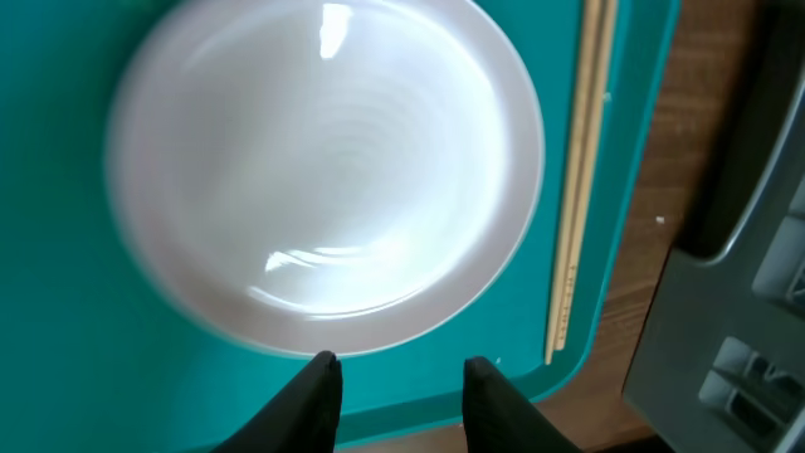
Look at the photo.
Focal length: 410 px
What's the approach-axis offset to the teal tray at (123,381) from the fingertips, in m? ~0.087 m
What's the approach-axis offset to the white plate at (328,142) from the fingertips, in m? ~0.108 m
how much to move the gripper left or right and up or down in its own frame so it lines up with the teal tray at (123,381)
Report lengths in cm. left 14.9 cm / down 9.7 cm
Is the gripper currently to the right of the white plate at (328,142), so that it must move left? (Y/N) Y
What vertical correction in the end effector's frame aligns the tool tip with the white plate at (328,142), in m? up 0.026 m
